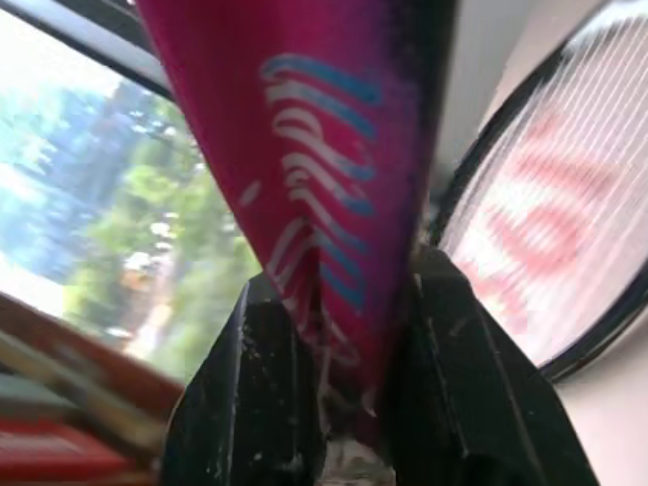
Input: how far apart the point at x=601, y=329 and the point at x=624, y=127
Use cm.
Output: 15.3 centimetres
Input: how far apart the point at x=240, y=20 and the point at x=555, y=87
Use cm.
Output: 53.9 centimetres
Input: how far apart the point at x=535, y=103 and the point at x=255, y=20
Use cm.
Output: 55.3 centimetres
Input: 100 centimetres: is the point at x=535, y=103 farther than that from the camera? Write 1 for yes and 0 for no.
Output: 0
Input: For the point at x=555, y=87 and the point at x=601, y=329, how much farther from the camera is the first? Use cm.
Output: 13.1 centimetres
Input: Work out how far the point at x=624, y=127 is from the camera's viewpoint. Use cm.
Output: 45.4 centimetres
